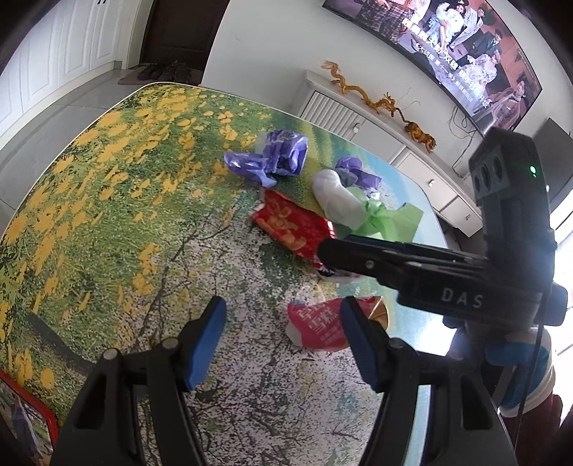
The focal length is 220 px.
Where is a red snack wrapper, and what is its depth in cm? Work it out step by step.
Pixel: (290, 226)
Opposite edges: (282, 244), (306, 209)
Apparent size = √((306 − 282)² + (244 − 209)²) = 42 px
Real size ≈ 3.3 cm
Depth = focal length × real size / apparent size = 220 × 3.3 / 42 = 17.3 cm
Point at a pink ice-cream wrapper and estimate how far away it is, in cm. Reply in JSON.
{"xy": [318, 326], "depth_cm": 12.9}
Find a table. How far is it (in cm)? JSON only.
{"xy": [107, 222], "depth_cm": 12.6}
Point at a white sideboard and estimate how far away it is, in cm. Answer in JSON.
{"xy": [358, 118], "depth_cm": 91.4}
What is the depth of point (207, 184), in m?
0.181
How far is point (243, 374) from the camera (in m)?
0.114
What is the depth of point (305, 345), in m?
0.132
